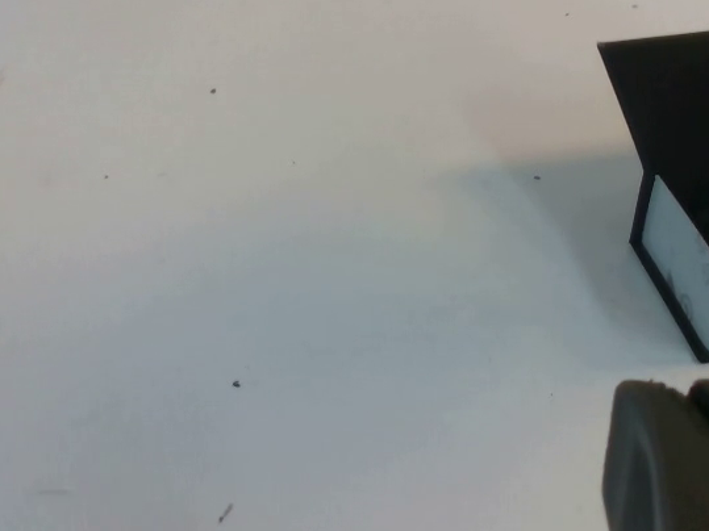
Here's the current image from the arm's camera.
Please compare the spot at pixel <99, 149> and the case seen at <689, 264> and say which is nearer to the camera. Format: JSON Answer: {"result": "case seen at <689, 264>"}
I'm wondering how far the case seen at <689, 264> is from the spot at pixel <116, 465>. Give it in inches. Format: JSON Answer: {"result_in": 9.2}
Depth to the spot at pixel <564, 137>, please. Give it in inches. Format: JSON Answer: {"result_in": 16.9}
Depth estimate for the spot at pixel <307, 492>, please. Give it in inches. Format: JSON Answer: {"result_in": 11.3}
Looking at this photo, is the spot at pixel <116, 465> farther from the camera than the spot at pixel <658, 32>? Format: JSON Answer: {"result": false}
Report the depth value at the spot at pixel <288, 523>. Give it in inches. Format: JSON Answer: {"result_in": 11.0}
What's the z-distance of the spot at pixel <144, 145> from the camera (inches)? Format: JSON Answer: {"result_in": 18.5}
What's the straight distance from the spot at pixel <144, 145> over to the spot at pixel <307, 492> (inches)? Format: JSON Answer: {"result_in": 10.2}
